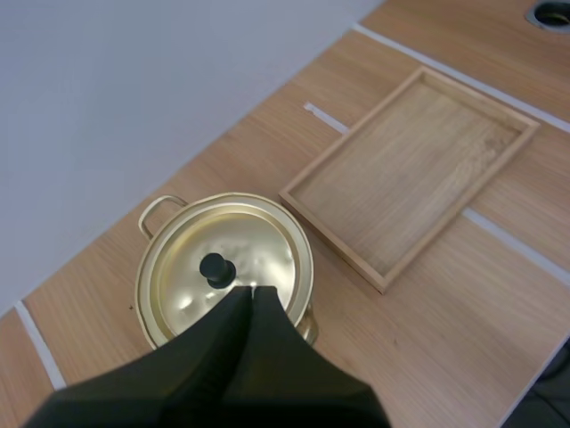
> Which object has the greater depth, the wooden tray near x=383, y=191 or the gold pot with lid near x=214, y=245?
the wooden tray
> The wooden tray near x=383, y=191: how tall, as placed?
2.4 cm
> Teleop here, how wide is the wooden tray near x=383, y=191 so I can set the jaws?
15.9 cm
